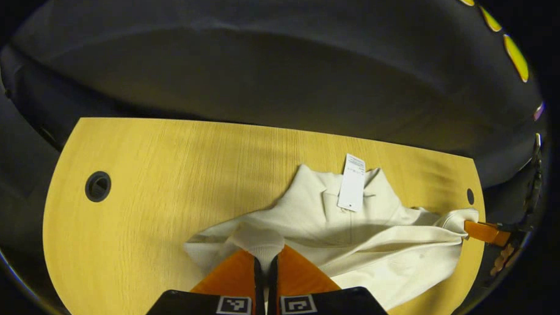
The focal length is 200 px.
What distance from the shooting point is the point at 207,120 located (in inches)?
10.97

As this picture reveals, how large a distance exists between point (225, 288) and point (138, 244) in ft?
0.59

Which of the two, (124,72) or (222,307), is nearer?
(222,307)

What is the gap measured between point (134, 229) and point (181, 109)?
0.656 feet

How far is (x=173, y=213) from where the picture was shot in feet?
0.66

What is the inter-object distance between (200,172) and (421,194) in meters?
0.38

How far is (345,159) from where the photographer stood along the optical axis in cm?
28.7

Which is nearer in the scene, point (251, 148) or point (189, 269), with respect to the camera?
point (189, 269)

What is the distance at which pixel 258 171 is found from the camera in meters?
0.25

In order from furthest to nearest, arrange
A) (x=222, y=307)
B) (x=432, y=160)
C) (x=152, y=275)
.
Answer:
(x=432, y=160) > (x=152, y=275) > (x=222, y=307)

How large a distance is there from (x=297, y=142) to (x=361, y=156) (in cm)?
11.1

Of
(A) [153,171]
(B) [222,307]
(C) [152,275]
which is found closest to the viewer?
(B) [222,307]

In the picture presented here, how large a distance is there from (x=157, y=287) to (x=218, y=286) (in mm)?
165

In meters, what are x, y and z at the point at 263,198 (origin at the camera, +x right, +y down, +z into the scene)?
(-0.020, 0.056, 0.234)

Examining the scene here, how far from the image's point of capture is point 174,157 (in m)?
0.24

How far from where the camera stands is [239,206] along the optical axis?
223 millimetres

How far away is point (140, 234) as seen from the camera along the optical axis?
175mm

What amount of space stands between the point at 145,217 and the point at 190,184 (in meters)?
0.08

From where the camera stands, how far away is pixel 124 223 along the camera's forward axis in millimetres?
176

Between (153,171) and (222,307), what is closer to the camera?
(222,307)

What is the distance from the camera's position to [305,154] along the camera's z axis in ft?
0.92

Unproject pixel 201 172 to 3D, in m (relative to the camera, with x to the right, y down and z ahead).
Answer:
(-0.102, 0.022, 0.237)

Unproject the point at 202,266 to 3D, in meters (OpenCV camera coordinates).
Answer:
(-0.082, 0.134, 0.168)
